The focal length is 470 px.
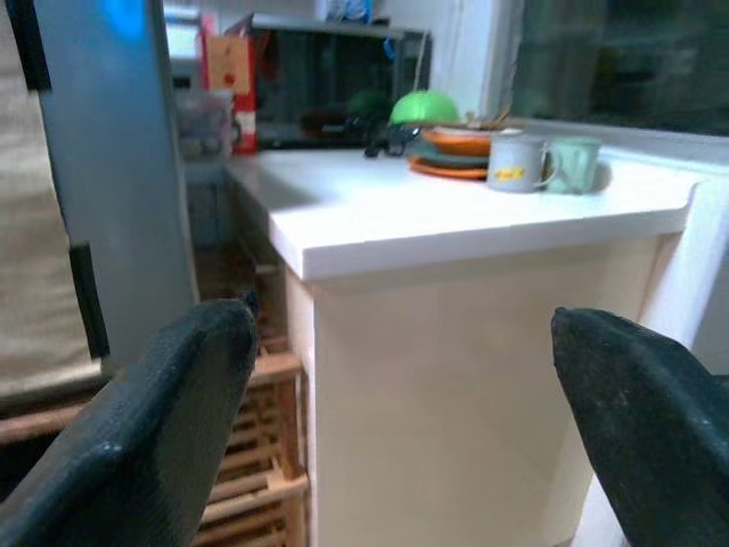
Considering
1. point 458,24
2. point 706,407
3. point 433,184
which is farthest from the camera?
point 458,24

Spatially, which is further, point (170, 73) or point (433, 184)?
point (433, 184)

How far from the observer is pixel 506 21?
1.106 metres

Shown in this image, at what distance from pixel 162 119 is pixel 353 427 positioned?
400 mm

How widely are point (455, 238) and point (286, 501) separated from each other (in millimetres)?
409

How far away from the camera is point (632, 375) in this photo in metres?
0.072

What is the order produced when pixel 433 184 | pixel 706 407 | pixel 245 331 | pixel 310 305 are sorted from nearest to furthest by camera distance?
pixel 706 407 < pixel 245 331 < pixel 310 305 < pixel 433 184

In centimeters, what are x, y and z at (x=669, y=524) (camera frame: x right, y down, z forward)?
(4.2, 3.5, 6.5)

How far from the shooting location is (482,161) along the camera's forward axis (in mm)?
800

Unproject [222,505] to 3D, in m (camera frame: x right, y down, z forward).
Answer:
(-0.181, 0.289, 0.571)

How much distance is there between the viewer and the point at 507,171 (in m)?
0.708

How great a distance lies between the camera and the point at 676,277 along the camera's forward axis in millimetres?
690

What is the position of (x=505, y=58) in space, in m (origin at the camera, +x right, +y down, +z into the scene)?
(0.343, -0.538, 1.150)

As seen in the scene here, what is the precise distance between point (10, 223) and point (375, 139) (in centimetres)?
76.0

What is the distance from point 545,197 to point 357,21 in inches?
35.95

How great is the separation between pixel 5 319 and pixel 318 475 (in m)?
0.372

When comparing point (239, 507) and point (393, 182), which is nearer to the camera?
point (239, 507)

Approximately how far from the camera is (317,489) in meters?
0.579

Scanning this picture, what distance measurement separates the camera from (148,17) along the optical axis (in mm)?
312

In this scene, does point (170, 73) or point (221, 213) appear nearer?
point (170, 73)

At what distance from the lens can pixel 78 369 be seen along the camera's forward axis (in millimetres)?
417

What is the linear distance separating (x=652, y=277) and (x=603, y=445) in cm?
74.4

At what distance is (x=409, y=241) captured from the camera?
491 mm
